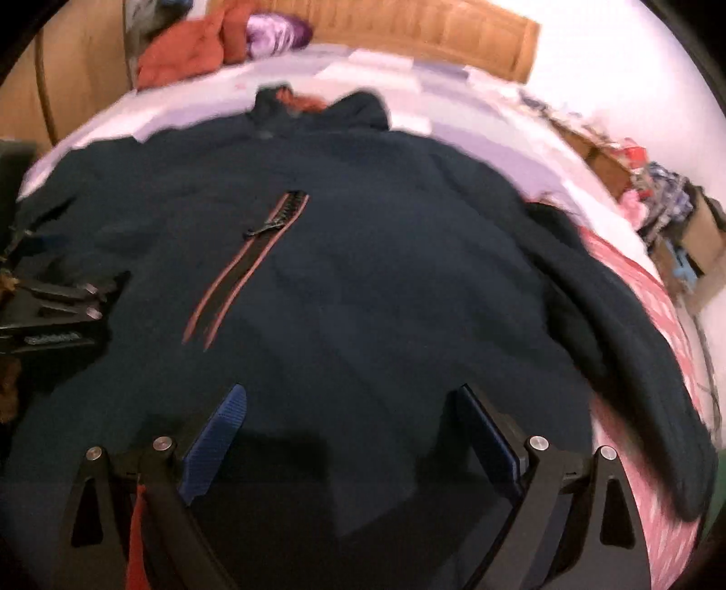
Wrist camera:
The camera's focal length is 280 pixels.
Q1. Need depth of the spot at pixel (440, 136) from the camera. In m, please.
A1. 0.390 m.

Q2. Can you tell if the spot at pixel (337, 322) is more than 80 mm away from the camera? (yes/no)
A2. Yes.

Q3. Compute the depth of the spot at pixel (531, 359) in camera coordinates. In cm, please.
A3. 12.4 cm.

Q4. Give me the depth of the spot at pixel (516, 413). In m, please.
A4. 0.109 m.

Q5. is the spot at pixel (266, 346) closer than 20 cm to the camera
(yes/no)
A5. Yes.

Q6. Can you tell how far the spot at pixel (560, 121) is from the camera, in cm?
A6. 92.9 cm.

